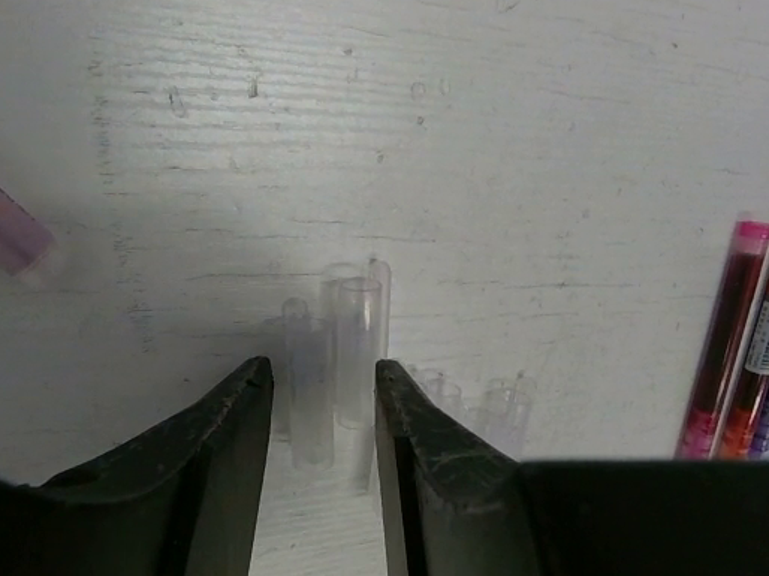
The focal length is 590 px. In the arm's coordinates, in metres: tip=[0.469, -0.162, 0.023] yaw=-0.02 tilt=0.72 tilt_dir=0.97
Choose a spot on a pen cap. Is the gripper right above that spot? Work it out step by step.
Pen cap: at (753, 234)
Spot straight below the gripper: (308, 360)
Error right in the image ≈ 0.170 m
Error up in the image ≈ 0.022 m
Image right, in the arm's axes = (cos(yaw), sin(yaw)) = (cos(-0.02), sin(-0.02)) = (1.000, -0.020)
Image up, in the arm's axes = (-sin(yaw), cos(yaw)) = (0.020, 1.000)
Move = error right · image right + error up · image up = 0.170 · (1.000, -0.020) + 0.022 · (0.020, 1.000) = (0.170, 0.019) m
Goal = tip + move = (0.469, -0.162) + (0.170, 0.019) = (0.639, -0.143) m
Length of the move = √(0.170² + 0.019²) = 0.171 m
Lined up (within 0.02 m)? 0.171 ≥ 0.02, so no
